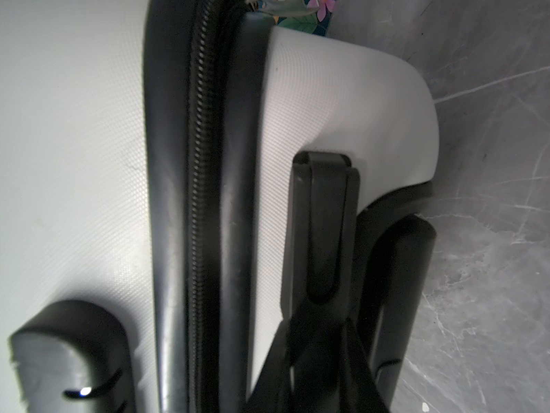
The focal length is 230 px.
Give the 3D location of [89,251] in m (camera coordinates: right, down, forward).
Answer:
(-0.069, 0.016, 0.100)

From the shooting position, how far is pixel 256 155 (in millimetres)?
87

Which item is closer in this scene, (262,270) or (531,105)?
(262,270)

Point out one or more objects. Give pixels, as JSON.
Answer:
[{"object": "black side handle", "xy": [322, 229]}]

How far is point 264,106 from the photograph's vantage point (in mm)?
84

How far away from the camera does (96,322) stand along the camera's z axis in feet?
0.337

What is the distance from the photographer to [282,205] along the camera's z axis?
8.9cm

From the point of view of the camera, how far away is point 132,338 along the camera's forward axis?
0.106 m

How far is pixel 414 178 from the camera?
95 mm

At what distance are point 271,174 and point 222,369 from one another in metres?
0.084

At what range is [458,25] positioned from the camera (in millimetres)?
187

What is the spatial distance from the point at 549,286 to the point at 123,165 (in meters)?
0.271

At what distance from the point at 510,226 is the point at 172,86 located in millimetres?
246

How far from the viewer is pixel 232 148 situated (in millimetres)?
86

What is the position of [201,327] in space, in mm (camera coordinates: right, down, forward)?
(-28, 45, 100)

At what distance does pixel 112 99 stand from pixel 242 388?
0.390ft

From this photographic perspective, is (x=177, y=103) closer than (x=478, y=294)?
Yes

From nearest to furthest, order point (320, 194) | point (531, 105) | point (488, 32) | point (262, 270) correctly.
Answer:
point (320, 194), point (262, 270), point (531, 105), point (488, 32)
